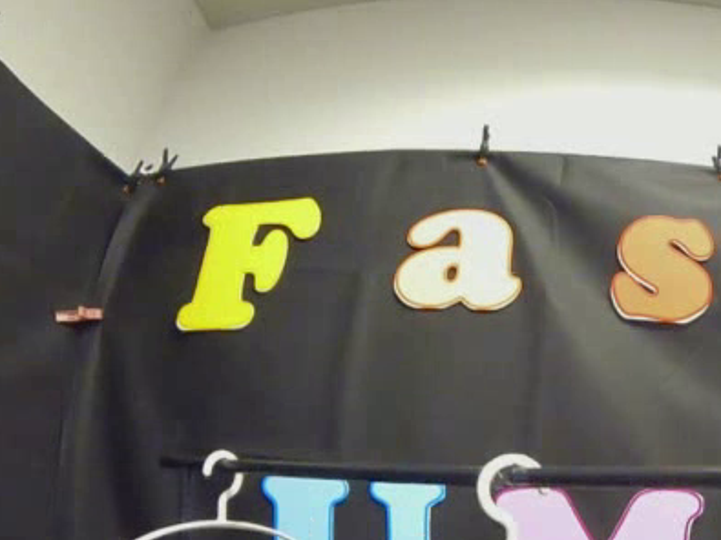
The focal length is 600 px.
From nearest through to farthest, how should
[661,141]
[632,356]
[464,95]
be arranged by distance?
[632,356]
[661,141]
[464,95]

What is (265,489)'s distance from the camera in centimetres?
98.8

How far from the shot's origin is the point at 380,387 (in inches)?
40.26

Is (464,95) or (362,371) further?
(464,95)

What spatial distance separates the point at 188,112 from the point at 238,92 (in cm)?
16.8

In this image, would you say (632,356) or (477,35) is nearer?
(632,356)

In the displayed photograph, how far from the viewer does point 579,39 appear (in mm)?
1739

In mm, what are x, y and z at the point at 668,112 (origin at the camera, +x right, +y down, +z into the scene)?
(829, -575, 1505)

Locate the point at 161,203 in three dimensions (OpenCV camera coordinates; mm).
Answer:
(-474, -195, 1309)

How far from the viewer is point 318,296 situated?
44.56 inches

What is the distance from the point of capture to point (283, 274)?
1.169 metres

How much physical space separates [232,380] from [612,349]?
2.334 feet

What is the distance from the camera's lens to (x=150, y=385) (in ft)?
3.646

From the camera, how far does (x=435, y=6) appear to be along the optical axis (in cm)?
198.0

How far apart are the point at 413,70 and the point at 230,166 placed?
761mm

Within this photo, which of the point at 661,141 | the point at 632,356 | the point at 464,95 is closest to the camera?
the point at 632,356

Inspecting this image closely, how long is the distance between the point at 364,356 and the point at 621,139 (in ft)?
2.633

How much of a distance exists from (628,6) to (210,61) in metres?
1.439

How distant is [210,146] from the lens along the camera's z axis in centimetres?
171.4

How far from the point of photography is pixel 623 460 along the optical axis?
850 millimetres

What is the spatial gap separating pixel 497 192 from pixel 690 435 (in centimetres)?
65.7

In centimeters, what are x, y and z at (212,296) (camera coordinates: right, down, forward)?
(-30.4, 4.3, 117.4)

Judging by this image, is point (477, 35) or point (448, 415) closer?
point (448, 415)
